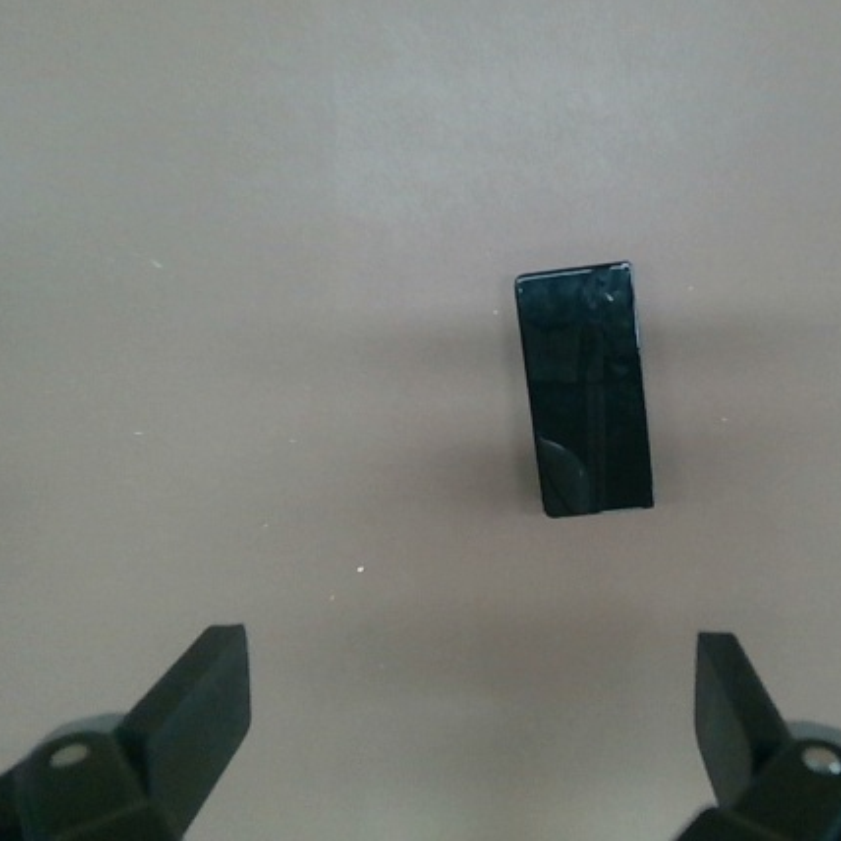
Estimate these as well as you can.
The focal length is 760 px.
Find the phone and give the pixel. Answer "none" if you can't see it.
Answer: (586, 393)
